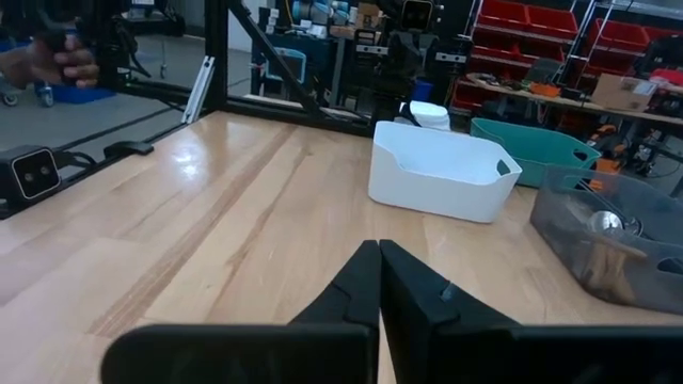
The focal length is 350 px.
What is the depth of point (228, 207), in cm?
38.1
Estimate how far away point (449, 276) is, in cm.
34.8
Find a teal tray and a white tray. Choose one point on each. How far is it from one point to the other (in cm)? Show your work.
Teal tray: pixel (539, 147), depth: about 70.0 cm
White tray: pixel (465, 188), depth: about 43.2 cm
Gap in the image plane: about 26.2 cm
Depth gap = 70.0 - 43.2 = 26.8 cm
Straight-line distance = sqrt(gap in the image plane^2 + depth gap^2) = sqrt(26.2^2 + 26.8^2) = 37.5 cm
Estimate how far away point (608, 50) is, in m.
3.291
